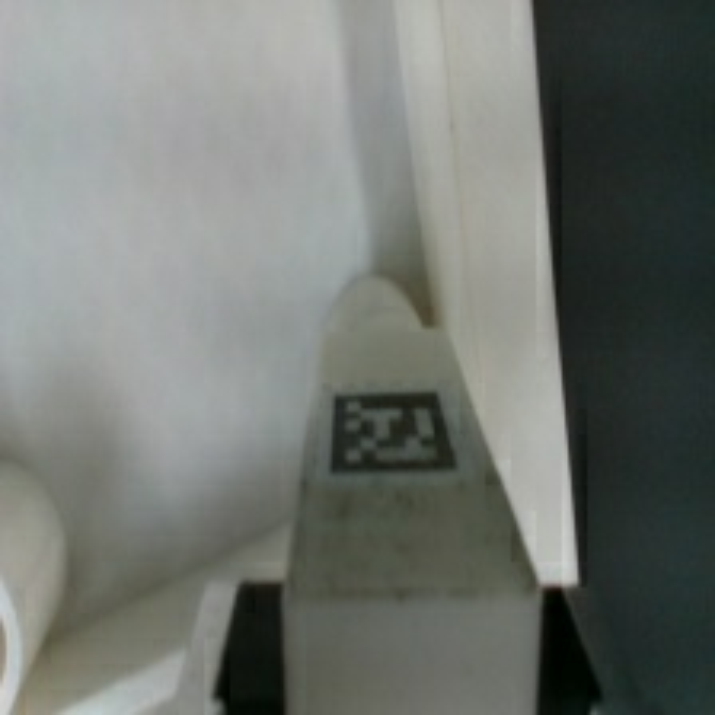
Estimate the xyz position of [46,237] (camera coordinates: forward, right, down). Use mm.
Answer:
(138, -87, -18)

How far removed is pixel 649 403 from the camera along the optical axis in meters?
0.160

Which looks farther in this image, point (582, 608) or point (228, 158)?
point (228, 158)

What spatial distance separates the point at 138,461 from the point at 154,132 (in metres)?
0.054

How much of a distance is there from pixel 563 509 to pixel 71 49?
0.478 feet

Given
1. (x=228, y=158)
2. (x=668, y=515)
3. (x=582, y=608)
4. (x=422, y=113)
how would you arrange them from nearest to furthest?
(x=582, y=608) < (x=422, y=113) < (x=228, y=158) < (x=668, y=515)

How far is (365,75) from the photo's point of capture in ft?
0.451

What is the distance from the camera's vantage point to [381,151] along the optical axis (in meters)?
0.141

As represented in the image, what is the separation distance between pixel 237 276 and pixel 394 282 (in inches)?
1.77

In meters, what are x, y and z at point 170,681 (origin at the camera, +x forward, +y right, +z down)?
(0.133, -0.050, 0.049)

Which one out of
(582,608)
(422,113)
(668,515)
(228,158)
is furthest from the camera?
(668,515)

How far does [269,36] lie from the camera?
0.441ft

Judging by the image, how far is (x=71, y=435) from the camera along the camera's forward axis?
147mm

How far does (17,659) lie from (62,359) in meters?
0.046

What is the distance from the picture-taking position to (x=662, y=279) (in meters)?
0.154

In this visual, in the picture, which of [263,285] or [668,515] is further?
[668,515]

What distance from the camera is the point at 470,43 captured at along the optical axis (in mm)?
114

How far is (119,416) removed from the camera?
0.484ft

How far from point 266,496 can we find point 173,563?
1.21 inches

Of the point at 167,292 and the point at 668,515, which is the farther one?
the point at 668,515

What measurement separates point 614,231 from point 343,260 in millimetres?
81

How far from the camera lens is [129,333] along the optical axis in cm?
14.4

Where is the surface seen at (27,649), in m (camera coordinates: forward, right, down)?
(0.131, -0.087, 0.044)
